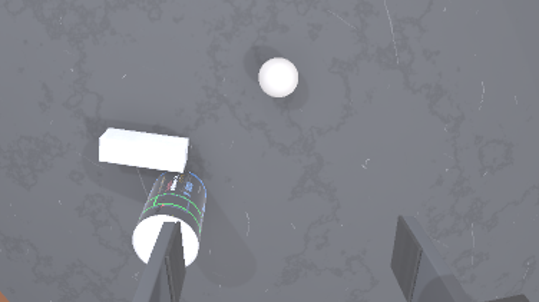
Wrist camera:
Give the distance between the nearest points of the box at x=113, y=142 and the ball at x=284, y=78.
10.5 cm

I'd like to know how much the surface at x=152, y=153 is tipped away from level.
1 degree

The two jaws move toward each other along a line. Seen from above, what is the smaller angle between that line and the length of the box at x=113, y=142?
9 degrees

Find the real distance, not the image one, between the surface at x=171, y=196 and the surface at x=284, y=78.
16.9 cm

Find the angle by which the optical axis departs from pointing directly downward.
21 degrees

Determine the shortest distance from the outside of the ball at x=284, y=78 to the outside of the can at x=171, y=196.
13.2 cm

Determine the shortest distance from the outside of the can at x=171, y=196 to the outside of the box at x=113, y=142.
1.1 cm

